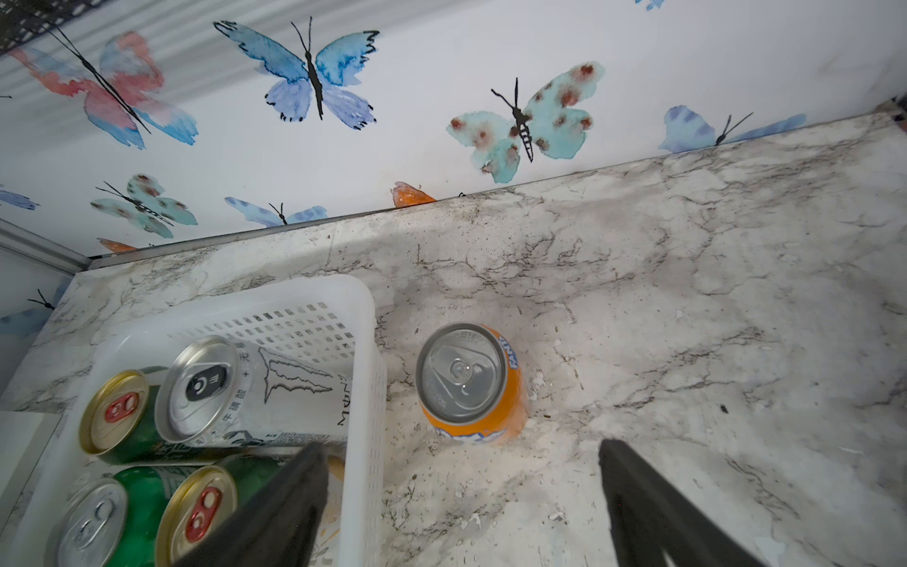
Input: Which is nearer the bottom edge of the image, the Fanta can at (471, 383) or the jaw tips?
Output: the jaw tips
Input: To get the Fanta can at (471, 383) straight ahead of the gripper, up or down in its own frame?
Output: down
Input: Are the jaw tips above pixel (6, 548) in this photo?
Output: yes
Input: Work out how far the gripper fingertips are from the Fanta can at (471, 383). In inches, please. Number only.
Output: 3.2
